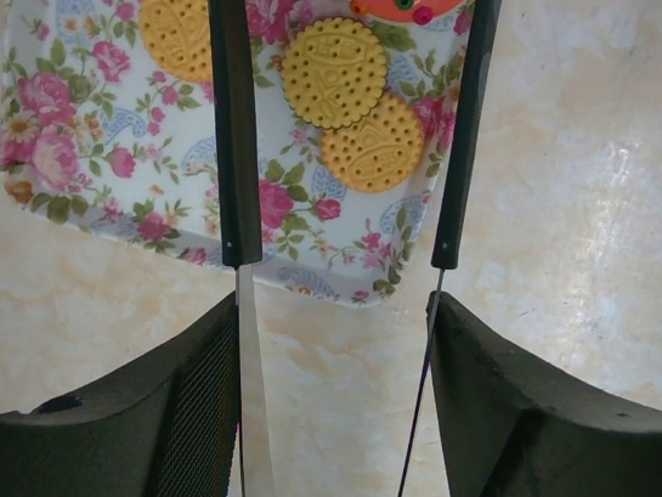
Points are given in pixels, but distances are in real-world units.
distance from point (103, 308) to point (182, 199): 8.8 centimetres
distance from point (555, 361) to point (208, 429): 24.2 centimetres
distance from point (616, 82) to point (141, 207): 24.3 centimetres
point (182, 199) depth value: 27.6 centimetres
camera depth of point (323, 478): 33.5 centimetres
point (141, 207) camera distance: 28.0 centimetres
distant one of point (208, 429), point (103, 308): point (103, 308)
